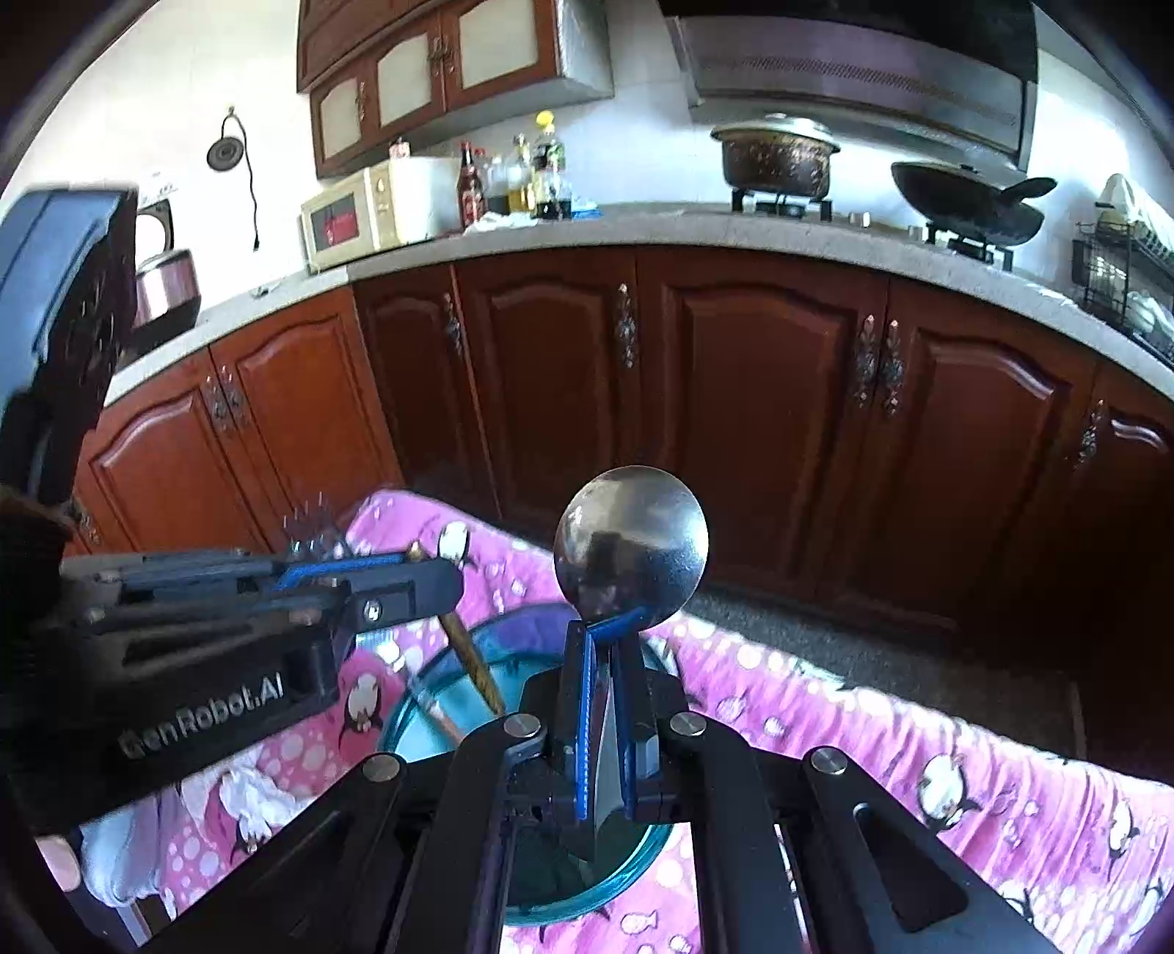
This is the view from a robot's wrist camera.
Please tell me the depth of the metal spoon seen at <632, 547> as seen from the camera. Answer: The depth is 10.6 cm.
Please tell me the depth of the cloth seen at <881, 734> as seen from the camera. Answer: The depth is 19.1 cm.
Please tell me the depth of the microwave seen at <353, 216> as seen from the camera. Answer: The depth is 100.4 cm.
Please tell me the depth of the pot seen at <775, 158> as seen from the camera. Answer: The depth is 54.6 cm.
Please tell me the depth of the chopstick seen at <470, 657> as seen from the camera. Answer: The depth is 15.1 cm.
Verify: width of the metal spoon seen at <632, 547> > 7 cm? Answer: no
